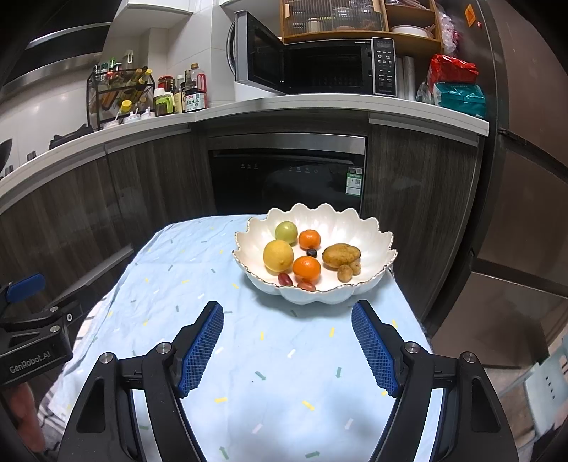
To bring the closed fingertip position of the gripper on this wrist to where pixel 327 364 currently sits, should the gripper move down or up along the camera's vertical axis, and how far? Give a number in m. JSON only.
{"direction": "down", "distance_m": 0.112}

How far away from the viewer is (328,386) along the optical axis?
0.700 ft

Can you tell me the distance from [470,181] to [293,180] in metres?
0.542

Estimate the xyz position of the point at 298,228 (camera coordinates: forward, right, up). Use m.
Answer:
(0.490, 0.026, 0.036)

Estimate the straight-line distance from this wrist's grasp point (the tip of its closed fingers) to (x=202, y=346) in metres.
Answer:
0.059

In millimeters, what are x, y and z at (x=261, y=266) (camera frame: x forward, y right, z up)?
(400, -47, -41)

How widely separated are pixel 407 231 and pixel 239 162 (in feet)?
1.996

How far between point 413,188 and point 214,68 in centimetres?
94.9

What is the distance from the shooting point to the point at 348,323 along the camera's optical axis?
0.292 m

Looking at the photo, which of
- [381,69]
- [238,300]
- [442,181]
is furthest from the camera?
[381,69]

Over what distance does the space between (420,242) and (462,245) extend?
0.145 m

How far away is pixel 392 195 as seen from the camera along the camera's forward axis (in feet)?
1.832

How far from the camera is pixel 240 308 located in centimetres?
33.0

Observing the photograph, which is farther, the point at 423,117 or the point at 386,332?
the point at 423,117

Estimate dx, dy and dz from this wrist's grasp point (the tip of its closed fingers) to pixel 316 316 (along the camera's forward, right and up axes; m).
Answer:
(0.181, 0.043, -0.069)

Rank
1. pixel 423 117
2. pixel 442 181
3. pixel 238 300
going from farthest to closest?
pixel 442 181 → pixel 423 117 → pixel 238 300

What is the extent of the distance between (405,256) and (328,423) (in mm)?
584

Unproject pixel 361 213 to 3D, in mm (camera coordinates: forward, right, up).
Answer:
(628, 225, 94)

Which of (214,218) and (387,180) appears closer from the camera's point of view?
(387,180)

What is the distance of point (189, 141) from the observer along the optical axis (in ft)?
2.356

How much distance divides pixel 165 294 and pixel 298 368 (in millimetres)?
269

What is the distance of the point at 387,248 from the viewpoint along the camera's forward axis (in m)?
0.358

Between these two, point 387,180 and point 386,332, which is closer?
point 386,332

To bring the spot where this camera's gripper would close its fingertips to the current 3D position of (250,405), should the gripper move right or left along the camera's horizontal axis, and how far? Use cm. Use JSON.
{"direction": "left", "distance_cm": 4.2}

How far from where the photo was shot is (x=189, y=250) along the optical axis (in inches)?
18.50

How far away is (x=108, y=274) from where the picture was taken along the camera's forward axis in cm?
53.4

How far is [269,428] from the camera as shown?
0.555ft
